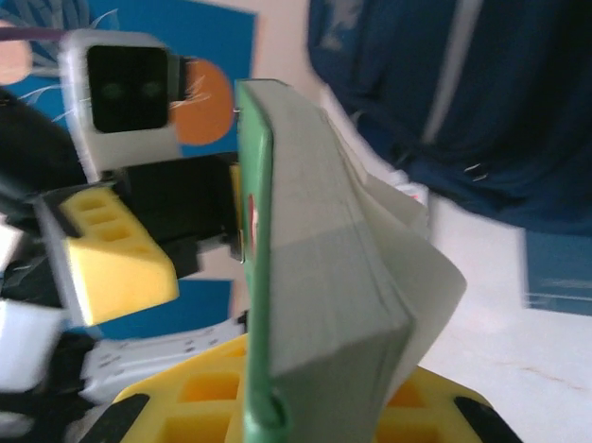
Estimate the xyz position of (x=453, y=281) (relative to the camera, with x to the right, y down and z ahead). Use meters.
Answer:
(0.035, 0.013, 0.082)

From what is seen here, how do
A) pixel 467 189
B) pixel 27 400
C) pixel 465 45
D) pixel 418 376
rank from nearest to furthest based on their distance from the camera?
pixel 418 376, pixel 465 45, pixel 467 189, pixel 27 400

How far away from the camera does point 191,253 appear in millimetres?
217

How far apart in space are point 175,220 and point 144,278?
0.274 feet

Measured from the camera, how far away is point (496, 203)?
0.729ft

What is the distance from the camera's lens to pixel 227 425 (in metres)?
0.058

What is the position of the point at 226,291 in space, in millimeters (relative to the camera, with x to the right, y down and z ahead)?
(-145, 146, 774)

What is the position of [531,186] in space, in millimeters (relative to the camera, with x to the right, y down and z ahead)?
(125, -19, 196)

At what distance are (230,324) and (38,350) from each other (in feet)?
0.654

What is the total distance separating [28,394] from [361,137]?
17.85 inches

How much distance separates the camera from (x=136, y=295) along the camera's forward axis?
0.130 m

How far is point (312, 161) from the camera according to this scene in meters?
0.080

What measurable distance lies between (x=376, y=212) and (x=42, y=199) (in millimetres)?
138

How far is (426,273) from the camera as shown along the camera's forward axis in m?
0.076

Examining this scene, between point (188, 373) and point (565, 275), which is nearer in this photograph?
point (188, 373)

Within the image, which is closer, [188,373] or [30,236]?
[188,373]

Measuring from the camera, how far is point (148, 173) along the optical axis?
0.629 feet

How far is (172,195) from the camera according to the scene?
203mm

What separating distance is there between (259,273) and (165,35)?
74.9cm

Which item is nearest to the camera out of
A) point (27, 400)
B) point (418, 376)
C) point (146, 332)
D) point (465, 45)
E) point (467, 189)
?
point (418, 376)

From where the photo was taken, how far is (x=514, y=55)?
0.174m

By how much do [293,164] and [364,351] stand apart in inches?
1.64

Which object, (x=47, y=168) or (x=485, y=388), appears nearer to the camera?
(x=47, y=168)
